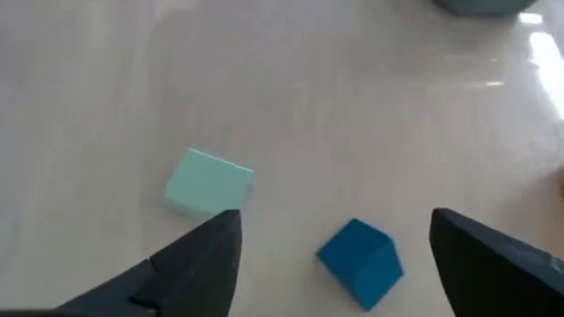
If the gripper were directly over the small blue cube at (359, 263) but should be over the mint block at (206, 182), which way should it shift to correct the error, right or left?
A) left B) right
A)
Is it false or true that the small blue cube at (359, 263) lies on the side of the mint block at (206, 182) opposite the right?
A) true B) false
B)
